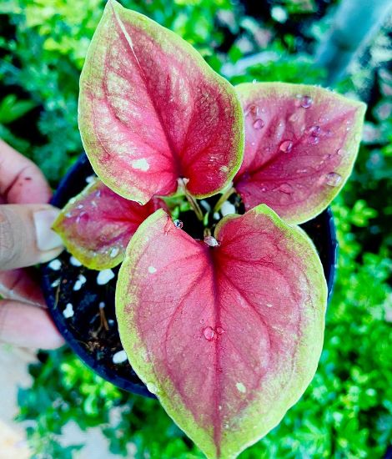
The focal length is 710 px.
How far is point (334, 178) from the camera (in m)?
0.223
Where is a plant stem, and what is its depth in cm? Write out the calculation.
Pixel: (191, 199)
Endpoints: (178, 179), (203, 219)
Span in pixels = √((203 − 178)² + (219 − 179)²) = 47 px
True span ≈ 1.6 cm
Depth = focal length × true span / span in pixels = 710 × 1.6 / 47 = 24.2 cm
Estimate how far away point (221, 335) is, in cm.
20.1
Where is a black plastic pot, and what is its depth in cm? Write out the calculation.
Pixel: (102, 297)
Endpoints: (49, 310), (334, 239)
Span in pixels = √((334 − 49)² + (310 − 239)²) = 294 px
True span ≈ 10.7 cm
Depth = focal length × true span / span in pixels = 710 × 10.7 / 294 = 25.8 cm
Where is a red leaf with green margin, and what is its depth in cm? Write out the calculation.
Pixel: (296, 148)
Endpoints: (283, 218), (309, 86)
Span in pixels = √((309 − 283)² + (218 − 86)²) = 135 px
True span ≈ 4.3 cm
Depth = focal length × true span / span in pixels = 710 × 4.3 / 135 = 22.6 cm
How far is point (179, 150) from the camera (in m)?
0.218
